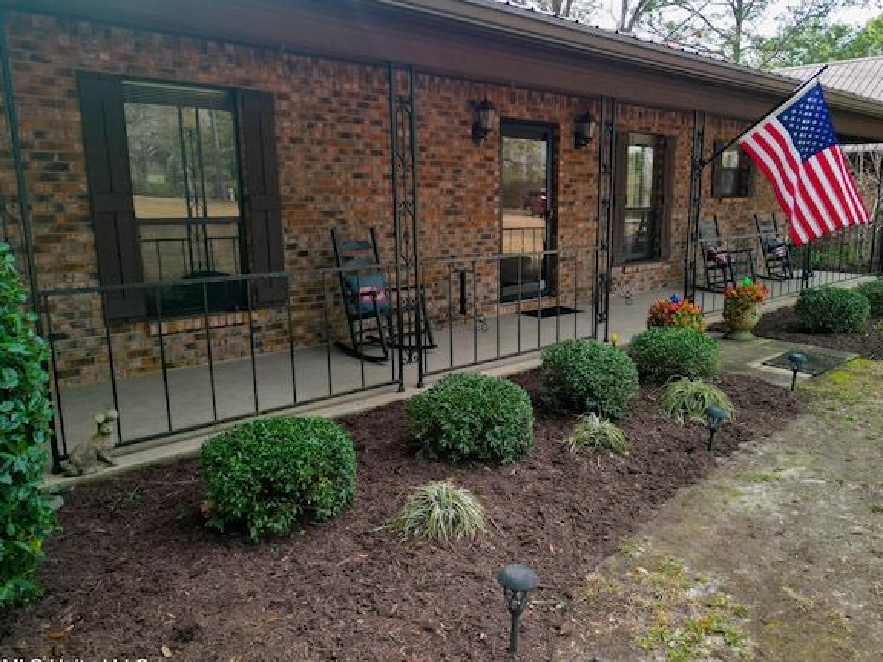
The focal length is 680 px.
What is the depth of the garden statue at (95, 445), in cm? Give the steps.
Opposite edges: (96, 413), (96, 472)
Physical size: about 27.7 cm
Size in pixels = 472 - 413 = 59 px
Depth = focal length * physical size / size in pixels = 680 * 27.7 / 59 = 319.3 cm
